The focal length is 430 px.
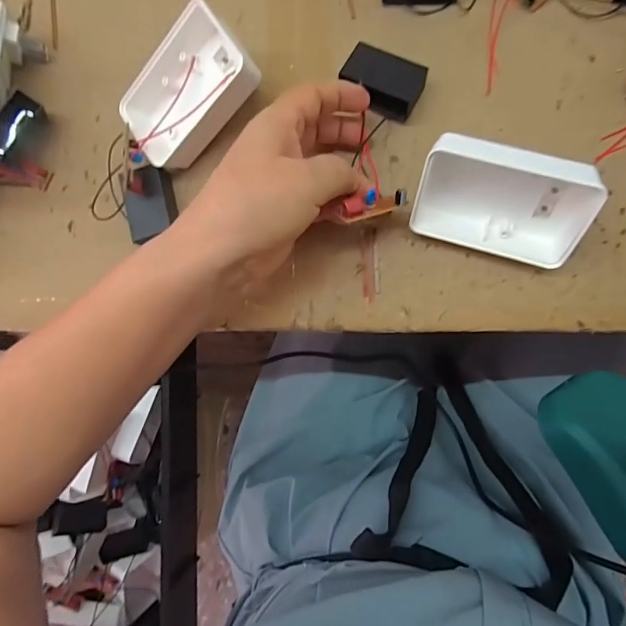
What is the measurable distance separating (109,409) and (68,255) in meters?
0.14

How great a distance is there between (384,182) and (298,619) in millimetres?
239

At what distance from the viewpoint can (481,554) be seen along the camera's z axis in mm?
322

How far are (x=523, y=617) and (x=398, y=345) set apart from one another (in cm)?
30.4

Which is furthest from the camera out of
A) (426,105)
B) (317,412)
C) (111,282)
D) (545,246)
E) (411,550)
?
(317,412)

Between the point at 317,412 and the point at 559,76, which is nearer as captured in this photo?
the point at 559,76

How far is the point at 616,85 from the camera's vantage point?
0.824 feet

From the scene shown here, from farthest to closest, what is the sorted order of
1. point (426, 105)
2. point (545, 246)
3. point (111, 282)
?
1. point (426, 105)
2. point (545, 246)
3. point (111, 282)

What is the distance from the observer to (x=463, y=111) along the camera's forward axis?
0.27m

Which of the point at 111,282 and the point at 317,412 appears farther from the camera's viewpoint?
the point at 317,412

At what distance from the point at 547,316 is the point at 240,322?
0.634 ft

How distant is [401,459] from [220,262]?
28.1cm

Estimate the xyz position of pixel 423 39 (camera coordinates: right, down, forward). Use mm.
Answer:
(73, -180, 275)

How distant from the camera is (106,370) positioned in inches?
8.92

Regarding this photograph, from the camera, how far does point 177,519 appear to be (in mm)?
555

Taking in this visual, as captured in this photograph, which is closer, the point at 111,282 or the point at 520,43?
the point at 111,282

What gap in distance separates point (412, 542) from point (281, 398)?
0.644 ft

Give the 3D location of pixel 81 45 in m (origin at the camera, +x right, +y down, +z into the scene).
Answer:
(-0.171, -0.199, 0.321)

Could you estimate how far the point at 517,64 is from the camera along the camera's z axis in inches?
10.33

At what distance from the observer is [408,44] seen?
27.7 cm

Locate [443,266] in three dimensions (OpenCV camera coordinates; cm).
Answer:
(8.3, -3.0, 26.6)

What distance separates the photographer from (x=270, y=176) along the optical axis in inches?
7.82

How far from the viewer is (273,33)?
0.968 ft
